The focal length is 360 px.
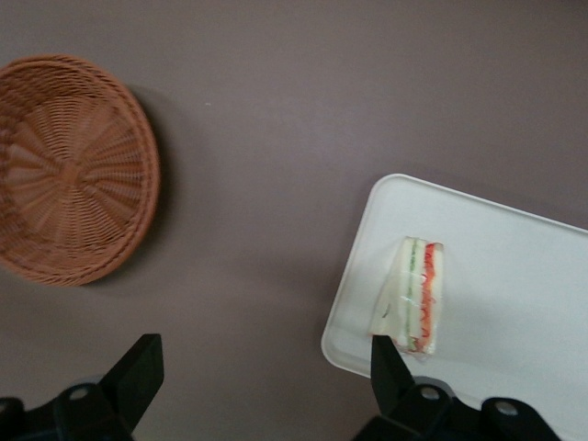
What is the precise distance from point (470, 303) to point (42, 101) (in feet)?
2.065

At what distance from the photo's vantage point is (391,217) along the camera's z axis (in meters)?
0.450

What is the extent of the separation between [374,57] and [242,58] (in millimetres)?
168

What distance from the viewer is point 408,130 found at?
0.440m

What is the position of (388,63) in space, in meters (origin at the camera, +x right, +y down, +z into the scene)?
(0.113, -0.198, 0.436)

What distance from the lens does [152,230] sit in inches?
19.43

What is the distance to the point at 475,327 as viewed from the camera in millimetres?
449

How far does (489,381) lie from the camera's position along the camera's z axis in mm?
452

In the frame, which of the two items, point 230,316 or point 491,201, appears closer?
point 491,201

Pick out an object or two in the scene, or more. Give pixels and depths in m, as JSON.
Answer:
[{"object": "reddish-brown wicker basket", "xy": [69, 170], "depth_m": 0.492}, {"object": "cream tray", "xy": [524, 277], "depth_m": 0.437}, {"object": "sandwich", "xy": [413, 297], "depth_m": 0.389}]

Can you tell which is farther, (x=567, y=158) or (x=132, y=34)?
(x=132, y=34)

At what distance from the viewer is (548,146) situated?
1.382 feet

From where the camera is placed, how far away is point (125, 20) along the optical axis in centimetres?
47.3

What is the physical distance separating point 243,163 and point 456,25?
0.309 meters

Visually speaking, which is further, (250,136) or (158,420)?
(158,420)

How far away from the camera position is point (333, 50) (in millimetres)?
443

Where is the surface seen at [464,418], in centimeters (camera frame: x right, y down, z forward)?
(4.7, 5.4, 9.9)

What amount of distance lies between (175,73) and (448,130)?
358 mm
